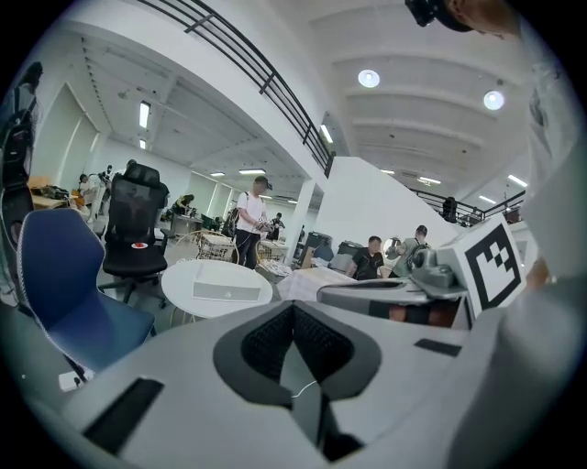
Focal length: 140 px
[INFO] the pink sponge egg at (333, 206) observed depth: No pink sponge egg in view.
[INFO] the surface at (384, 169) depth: 6.59 meters.
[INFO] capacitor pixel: Not visible.
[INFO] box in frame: 1.
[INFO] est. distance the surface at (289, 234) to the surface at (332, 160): 2.90 meters.
